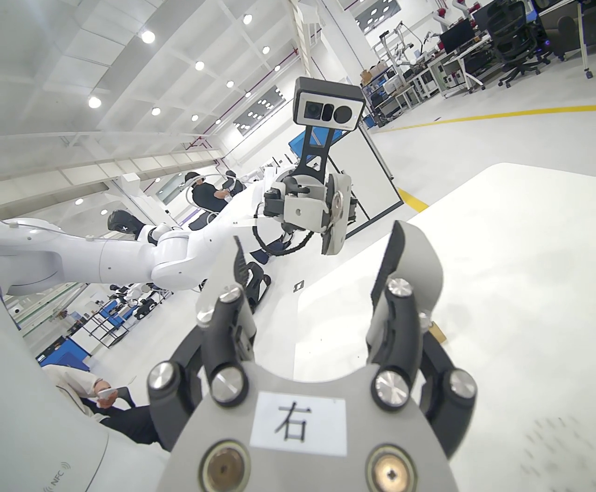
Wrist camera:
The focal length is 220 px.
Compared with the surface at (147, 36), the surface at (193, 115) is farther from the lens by two hundred seventy-three centimetres.
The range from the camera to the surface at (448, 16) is four hundred sixty-seven centimetres.
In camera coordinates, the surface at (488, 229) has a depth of thirty-seven centimetres.
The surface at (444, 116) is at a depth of three hundred seventy-one centimetres.
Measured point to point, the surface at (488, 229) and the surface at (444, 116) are four hundred forty-nine centimetres apart.
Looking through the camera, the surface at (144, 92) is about four hundred three centimetres away.
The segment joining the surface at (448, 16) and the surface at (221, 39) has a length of five hundred twenty-three centimetres.
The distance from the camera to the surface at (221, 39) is four hundred twenty-nine centimetres.
